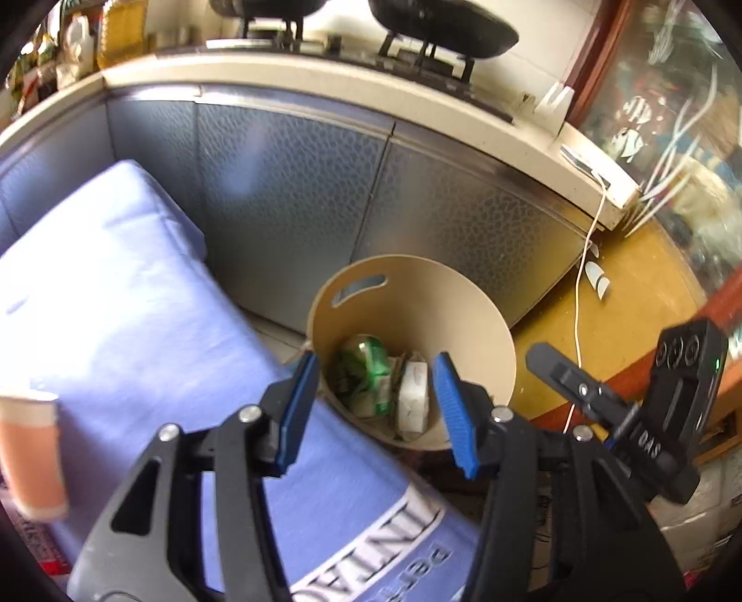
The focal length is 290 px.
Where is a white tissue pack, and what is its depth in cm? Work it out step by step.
Position in the image: (412, 394)
Opposite edges: (397, 399), (429, 401)
Size in the image = sqrt((429 - 397)^2 + (401 - 399)^2) = 32 px
True size: about 3.9 cm
Distance from the camera = focal length * true size / size in the image = 290 * 3.9 / 32 = 35.3 cm
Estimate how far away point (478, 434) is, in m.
0.071
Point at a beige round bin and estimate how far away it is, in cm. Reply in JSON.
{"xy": [463, 305], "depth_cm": 33.9}
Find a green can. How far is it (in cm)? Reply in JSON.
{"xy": [366, 375], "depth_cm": 34.1}
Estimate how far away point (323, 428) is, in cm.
15.6
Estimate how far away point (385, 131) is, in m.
0.359
